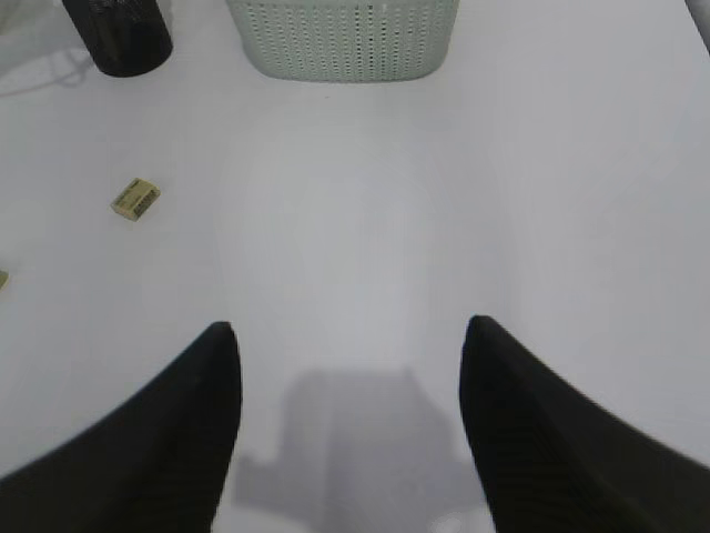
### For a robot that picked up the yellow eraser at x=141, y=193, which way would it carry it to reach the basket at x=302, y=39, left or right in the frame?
Right

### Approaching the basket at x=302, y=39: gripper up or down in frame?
Up

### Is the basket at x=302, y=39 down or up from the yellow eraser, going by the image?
Up

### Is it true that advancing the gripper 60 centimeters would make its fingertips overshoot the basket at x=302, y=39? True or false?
True

